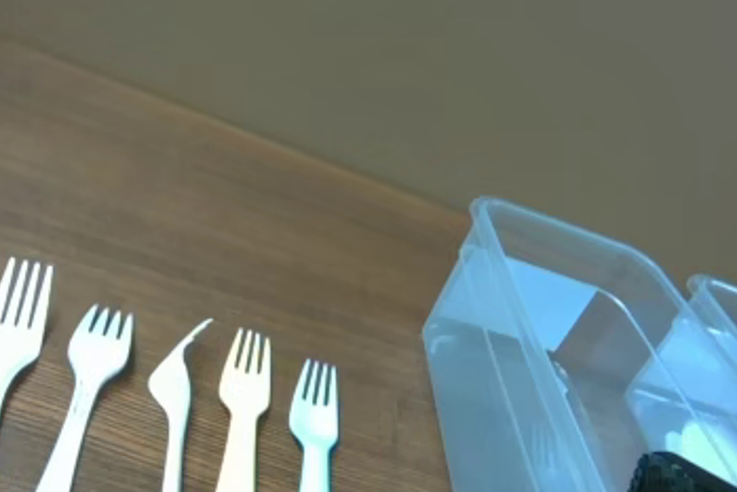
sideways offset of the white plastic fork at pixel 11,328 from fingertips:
Left by 14 centimetres.
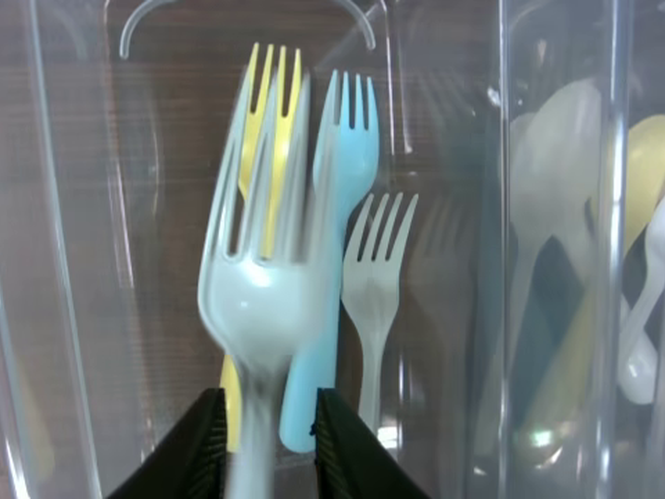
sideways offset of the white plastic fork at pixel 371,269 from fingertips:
Right by 4 centimetres.
